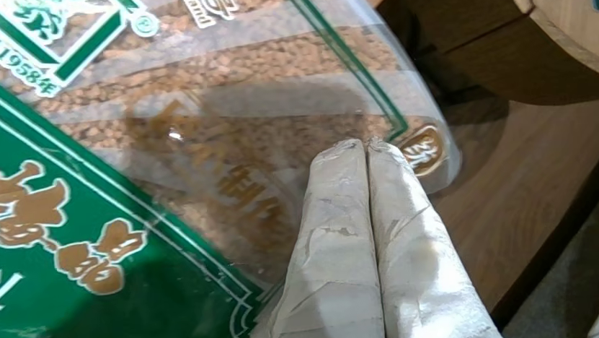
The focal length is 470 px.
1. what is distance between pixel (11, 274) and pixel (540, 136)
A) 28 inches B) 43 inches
B
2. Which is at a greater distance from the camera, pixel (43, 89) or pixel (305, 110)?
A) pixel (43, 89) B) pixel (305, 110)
B
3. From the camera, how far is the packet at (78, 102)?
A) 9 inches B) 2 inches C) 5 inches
C
